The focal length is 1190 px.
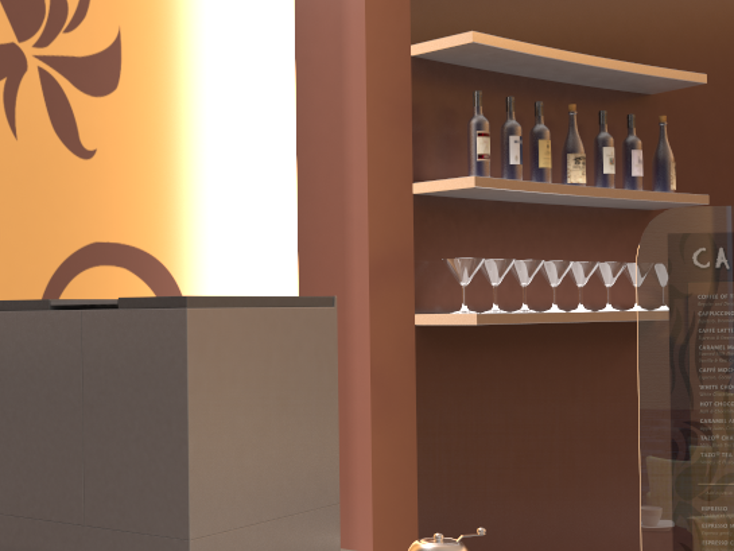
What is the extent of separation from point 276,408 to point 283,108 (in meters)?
3.47

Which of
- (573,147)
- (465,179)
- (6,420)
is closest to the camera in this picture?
(6,420)

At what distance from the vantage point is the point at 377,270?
3.98m

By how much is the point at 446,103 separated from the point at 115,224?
1165mm

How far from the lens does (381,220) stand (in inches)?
156

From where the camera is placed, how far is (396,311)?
393 centimetres

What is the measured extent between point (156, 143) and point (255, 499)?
299 centimetres

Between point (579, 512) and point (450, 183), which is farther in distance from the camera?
point (579, 512)

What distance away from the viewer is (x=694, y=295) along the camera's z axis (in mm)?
1114

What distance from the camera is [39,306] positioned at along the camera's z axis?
118 centimetres

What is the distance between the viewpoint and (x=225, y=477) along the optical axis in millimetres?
1111

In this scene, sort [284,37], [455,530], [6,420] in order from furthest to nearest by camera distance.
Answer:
[284,37]
[455,530]
[6,420]

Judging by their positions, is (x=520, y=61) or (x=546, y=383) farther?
(x=546, y=383)

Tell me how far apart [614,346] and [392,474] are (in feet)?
3.71

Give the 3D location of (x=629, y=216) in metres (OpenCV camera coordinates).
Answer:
(0.99, -0.22, 4.65)

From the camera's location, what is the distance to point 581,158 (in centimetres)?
425

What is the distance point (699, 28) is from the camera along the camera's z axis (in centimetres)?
492

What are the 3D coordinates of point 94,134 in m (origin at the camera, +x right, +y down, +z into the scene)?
(-0.87, -0.45, 3.78)

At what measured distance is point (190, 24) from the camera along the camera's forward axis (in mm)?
4153

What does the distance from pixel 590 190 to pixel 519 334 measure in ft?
1.81

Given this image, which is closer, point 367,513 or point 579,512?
point 579,512

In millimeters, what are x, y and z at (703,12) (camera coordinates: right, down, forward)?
(1334, -1046, 4936)

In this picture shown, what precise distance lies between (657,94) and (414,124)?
1.32 m
